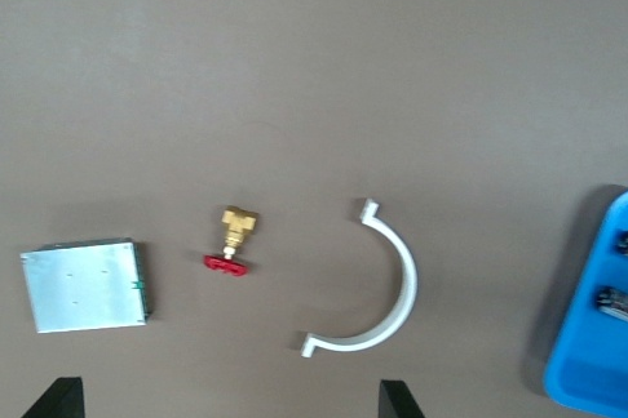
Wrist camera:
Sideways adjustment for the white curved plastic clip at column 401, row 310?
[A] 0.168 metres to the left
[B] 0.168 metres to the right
B
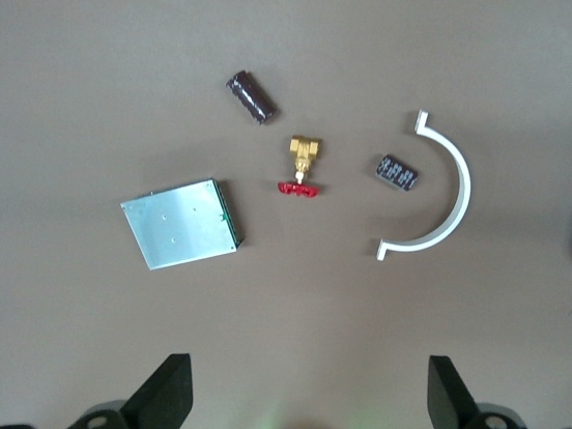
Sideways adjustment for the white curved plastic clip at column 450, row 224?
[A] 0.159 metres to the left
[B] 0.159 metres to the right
B
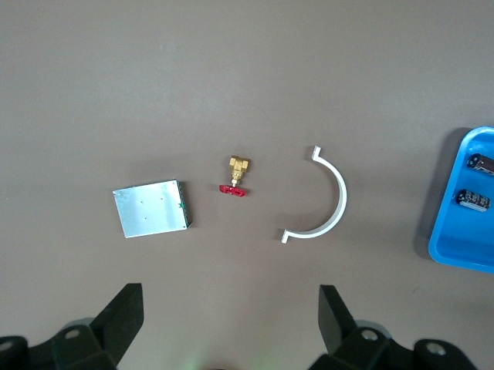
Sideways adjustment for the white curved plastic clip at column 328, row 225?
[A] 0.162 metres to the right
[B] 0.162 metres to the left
A
